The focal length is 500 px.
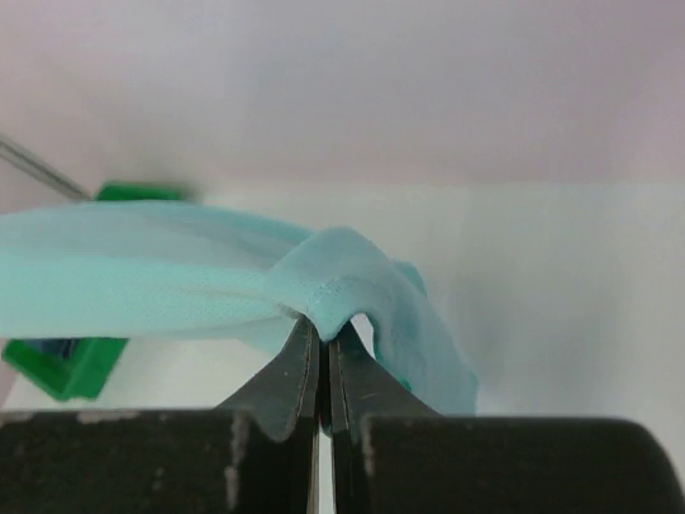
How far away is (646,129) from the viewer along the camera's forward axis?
0.459 meters

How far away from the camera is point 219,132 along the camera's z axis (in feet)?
2.151

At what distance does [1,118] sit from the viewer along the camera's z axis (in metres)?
0.789

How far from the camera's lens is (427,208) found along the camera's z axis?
2.168ft

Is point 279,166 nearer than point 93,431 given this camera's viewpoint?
No

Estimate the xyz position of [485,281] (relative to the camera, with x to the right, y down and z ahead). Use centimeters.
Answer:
(16.8, 2.9, 58.3)

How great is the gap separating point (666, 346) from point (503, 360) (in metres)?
0.152

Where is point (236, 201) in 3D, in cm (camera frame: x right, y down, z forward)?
(-18.2, -9.4, 82.6)

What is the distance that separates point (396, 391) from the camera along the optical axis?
0.275ft

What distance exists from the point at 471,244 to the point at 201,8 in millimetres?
399

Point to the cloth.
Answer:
(110, 286)

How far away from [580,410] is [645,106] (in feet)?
0.937

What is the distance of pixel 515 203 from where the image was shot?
1.990ft

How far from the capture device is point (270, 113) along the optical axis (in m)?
0.586

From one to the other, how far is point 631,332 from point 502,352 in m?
0.126

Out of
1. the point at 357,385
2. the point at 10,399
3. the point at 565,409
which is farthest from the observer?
the point at 10,399

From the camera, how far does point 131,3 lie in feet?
1.570

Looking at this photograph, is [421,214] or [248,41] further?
[421,214]
